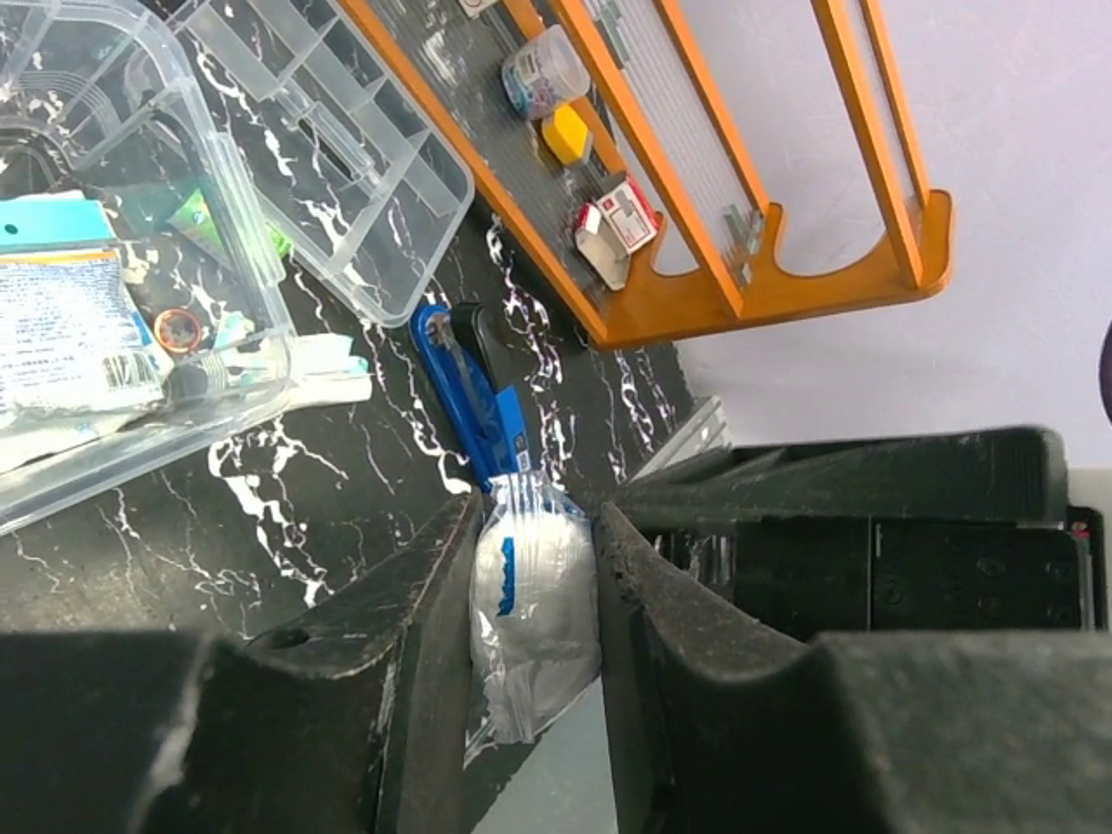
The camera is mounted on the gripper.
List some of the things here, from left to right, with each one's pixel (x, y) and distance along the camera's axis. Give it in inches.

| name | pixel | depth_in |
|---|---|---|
| clear plastic bin | [101, 99] | 11.2 |
| orange ring | [169, 325] | 14.1 |
| clear plastic bin | [369, 195] | 18.3 |
| blue stapler | [464, 360] | 19.2 |
| clear plastic jar | [546, 73] | 22.3 |
| yellow plastic object | [563, 131] | 24.2 |
| red white small box | [624, 205] | 26.4 |
| orange wooden rack | [741, 289] | 22.3 |

